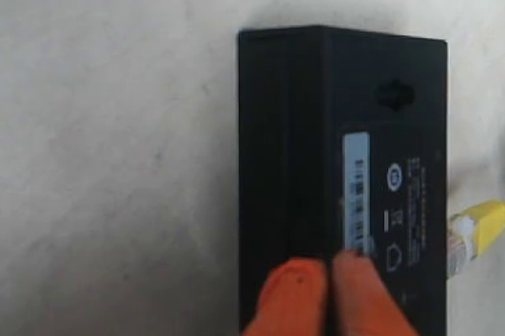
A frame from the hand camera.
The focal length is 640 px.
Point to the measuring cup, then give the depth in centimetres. I can't tell, because I don't see any measuring cup.
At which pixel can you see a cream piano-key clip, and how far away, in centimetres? I can't answer that: there isn't a cream piano-key clip in the photo.
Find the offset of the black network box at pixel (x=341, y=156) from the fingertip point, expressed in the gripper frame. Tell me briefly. Should be 0.1 centimetres to the right, 2.3 centimetres up and 1.3 centimetres forward.
